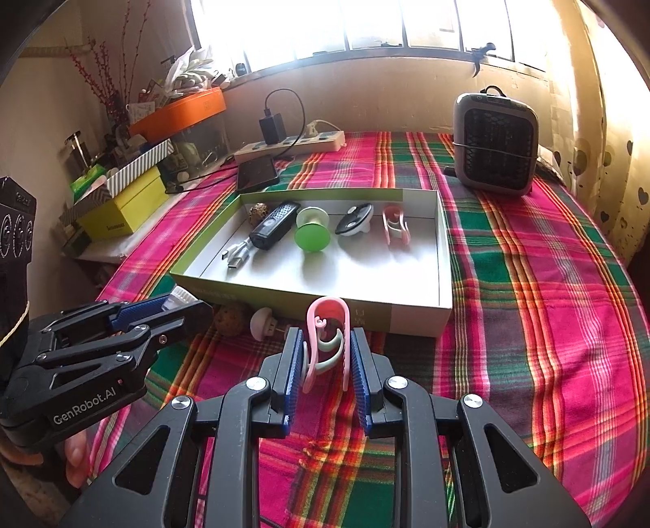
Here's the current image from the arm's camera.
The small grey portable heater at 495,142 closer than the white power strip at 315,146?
Yes
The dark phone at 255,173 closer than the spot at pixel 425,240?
No
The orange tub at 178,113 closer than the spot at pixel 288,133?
Yes
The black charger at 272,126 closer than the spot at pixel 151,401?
No
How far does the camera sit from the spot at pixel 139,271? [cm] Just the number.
30
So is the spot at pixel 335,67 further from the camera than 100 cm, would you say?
No
